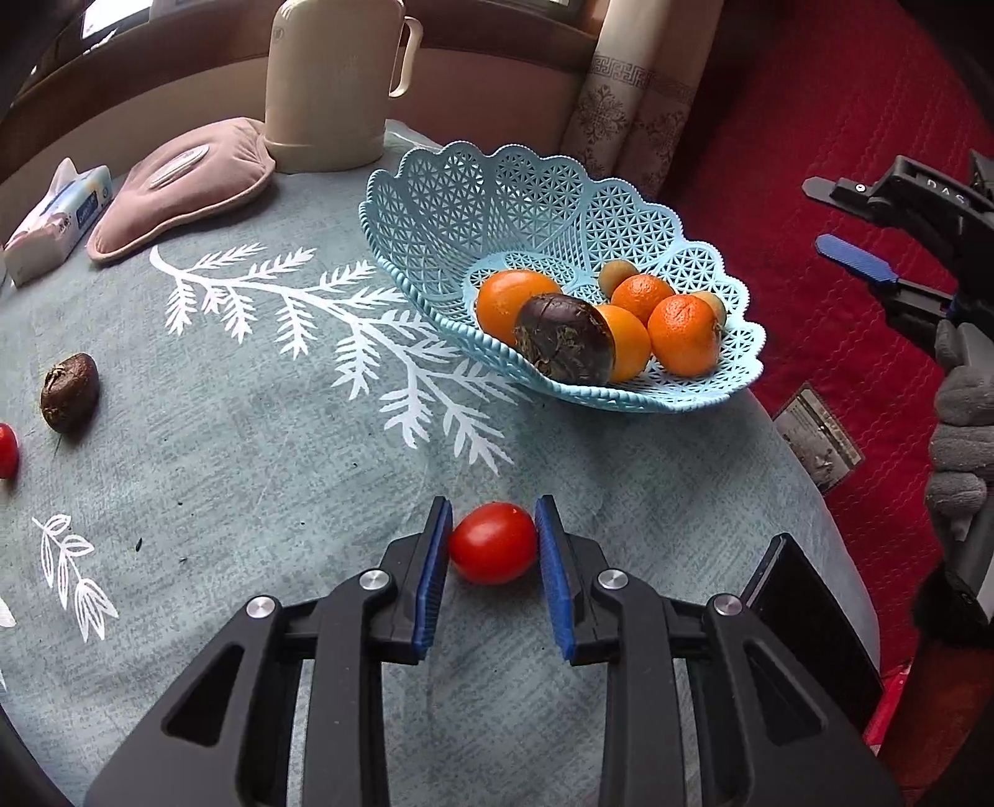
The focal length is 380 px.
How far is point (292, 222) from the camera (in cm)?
20.9
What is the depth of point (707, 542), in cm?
13.9
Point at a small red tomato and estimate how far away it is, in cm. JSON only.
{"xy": [492, 544], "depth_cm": 10.5}
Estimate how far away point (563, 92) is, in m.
0.620
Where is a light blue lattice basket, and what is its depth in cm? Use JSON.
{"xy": [473, 205], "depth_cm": 22.0}
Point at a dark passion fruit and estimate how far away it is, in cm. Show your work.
Location: (564, 339)
Edges: (515, 324), (615, 355)
Apparent span = √((615 - 515)² + (355 - 324)²) = 105 px
Physical span ≈ 3.8 cm
Distance from the camera = focal length · physical span / apparent span = 380 · 3.8 / 105 = 13.8 cm
